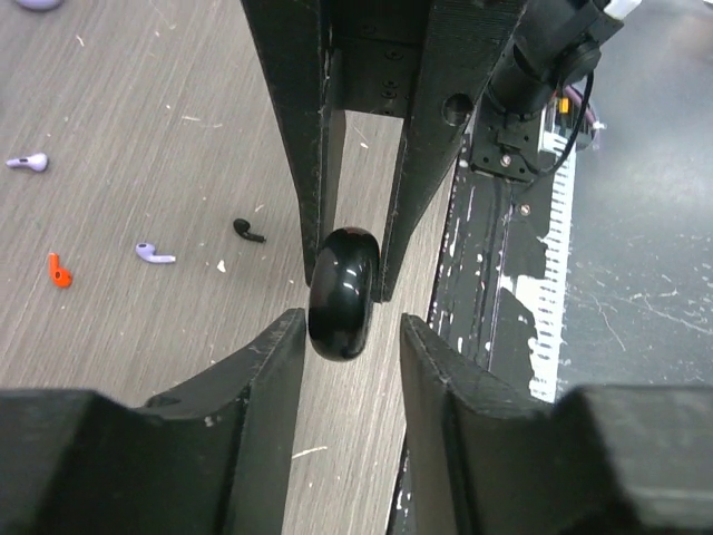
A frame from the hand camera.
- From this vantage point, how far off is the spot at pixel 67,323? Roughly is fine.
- 354 millimeters.
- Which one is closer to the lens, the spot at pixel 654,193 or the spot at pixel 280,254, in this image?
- The spot at pixel 280,254.
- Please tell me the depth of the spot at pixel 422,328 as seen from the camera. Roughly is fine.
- 123 millimeters.
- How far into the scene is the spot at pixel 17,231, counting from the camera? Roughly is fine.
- 367 millimeters.
